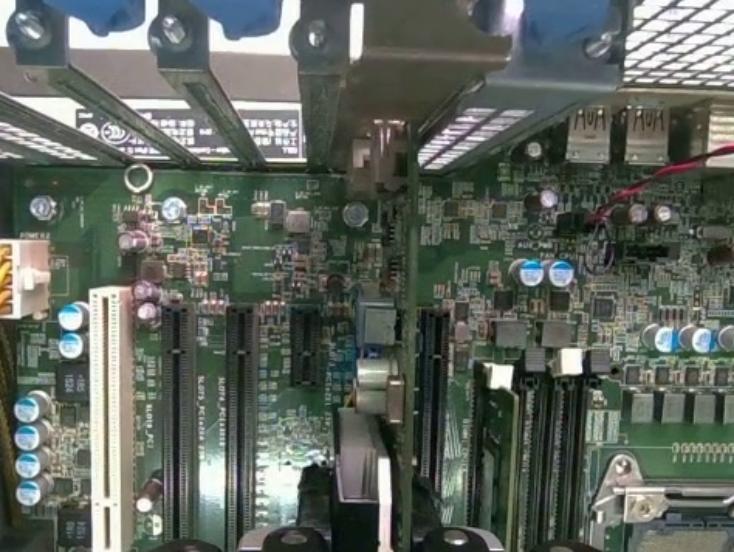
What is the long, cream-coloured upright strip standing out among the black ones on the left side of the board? It is an expansion slot, where an add-in card can be plugged into the board.
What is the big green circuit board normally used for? It connects a computer's parts, such as the processor, memory and add-in cards, so they can work together.
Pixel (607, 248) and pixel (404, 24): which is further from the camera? pixel (607, 248)
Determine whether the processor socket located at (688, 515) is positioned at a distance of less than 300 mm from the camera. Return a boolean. True
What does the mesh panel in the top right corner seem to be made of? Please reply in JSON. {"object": "mesh panel", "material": "metal"}
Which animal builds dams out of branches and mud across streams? Beavers build dams across streams using branches and mud.
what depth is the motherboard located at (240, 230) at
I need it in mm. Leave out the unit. 196
